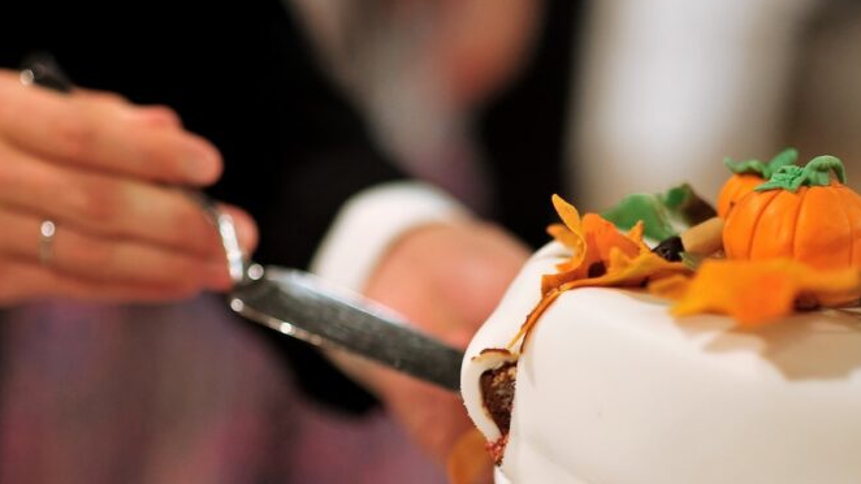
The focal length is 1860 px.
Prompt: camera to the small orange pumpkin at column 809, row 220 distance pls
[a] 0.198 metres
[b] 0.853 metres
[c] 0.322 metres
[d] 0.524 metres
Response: d

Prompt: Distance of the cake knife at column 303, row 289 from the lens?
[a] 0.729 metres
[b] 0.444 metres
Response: a

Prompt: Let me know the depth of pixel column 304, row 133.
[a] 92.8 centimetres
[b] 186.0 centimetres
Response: a

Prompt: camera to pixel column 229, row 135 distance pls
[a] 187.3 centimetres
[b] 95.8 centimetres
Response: b

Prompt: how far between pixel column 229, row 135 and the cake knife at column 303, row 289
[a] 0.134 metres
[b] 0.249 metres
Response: b

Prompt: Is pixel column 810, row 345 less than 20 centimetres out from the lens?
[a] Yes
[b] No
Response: b

